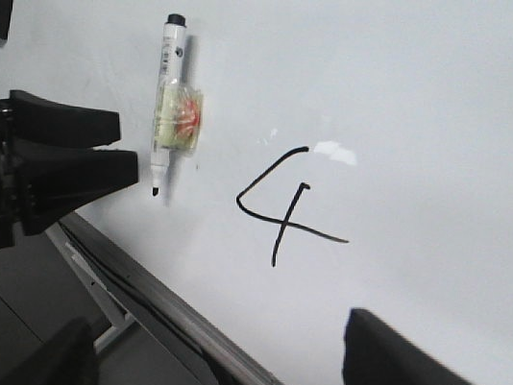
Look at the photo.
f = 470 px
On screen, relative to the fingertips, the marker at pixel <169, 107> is higher.
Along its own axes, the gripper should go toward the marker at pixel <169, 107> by 0.034 m to the left and 0.028 m up.
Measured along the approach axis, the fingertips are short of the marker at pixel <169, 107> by 0.252 m.
